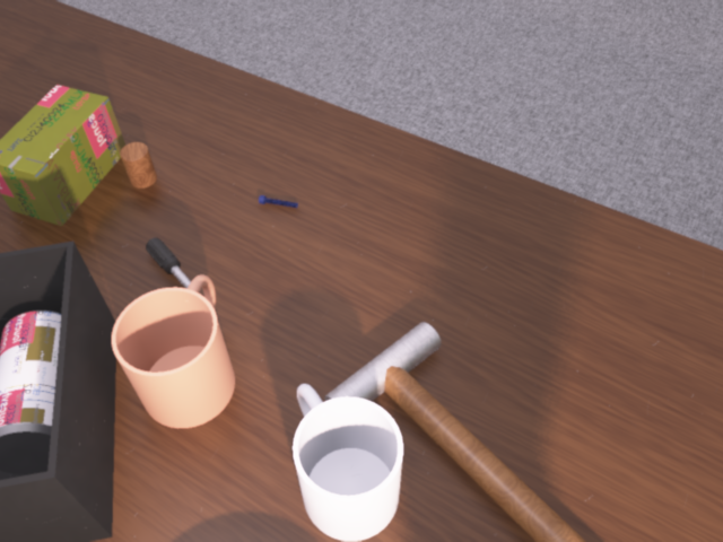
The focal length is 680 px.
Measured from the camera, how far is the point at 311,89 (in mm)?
2306

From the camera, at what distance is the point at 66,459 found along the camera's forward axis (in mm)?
437

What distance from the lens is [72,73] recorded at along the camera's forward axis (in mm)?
878

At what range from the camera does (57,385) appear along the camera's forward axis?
0.453 metres

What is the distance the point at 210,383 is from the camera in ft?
1.751

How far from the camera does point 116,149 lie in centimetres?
76.2

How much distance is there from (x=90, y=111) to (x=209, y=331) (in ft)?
0.989

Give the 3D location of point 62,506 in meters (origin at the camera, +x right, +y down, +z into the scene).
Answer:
(-0.202, 0.159, 0.447)

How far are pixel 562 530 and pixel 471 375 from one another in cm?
14.8

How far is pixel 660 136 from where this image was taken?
2128 millimetres

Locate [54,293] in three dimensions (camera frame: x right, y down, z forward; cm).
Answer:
(-26.5, 1.9, 57.0)

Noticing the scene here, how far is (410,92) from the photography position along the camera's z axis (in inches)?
90.04

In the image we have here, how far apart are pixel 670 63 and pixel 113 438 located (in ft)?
7.702

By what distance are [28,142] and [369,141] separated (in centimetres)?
36.7
